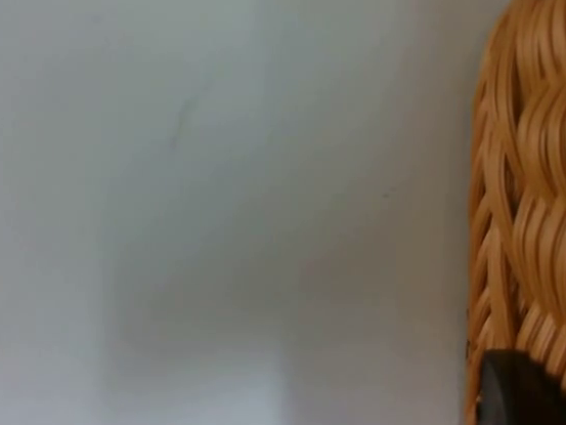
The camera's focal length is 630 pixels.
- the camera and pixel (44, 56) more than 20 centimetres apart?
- No
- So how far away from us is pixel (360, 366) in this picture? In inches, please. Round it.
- About 6 inches
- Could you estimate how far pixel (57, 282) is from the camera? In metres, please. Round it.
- About 0.11 metres
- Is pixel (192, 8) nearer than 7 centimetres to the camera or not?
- No
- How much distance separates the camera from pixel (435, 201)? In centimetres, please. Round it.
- About 14 centimetres
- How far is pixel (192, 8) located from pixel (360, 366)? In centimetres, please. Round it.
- About 8 centimetres
